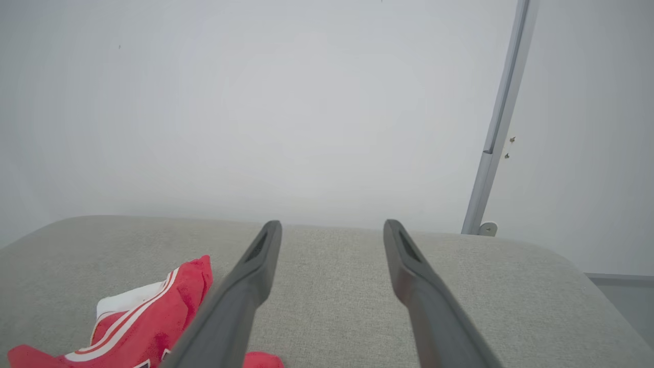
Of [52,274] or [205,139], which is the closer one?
[52,274]

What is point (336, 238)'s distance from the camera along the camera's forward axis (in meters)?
0.442

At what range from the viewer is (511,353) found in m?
0.261

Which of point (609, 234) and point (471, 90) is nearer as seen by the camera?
point (471, 90)

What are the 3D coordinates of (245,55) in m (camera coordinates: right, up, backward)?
(-0.159, 0.253, -0.498)

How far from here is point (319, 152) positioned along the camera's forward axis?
56.9 centimetres

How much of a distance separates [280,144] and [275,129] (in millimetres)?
37

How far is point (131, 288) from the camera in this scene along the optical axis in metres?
0.354

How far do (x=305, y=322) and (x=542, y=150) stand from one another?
607mm

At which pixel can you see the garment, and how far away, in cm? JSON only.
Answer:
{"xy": [147, 316], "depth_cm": 24.6}

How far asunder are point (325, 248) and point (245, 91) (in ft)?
1.184

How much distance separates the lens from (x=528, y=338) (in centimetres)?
27.5

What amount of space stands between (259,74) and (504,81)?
47.7 centimetres

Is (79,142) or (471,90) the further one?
(79,142)

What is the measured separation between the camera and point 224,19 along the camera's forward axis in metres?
0.474

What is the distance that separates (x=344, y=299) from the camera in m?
0.324

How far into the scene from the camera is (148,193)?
683mm

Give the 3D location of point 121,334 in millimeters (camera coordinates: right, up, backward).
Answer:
(-188, -138, -224)
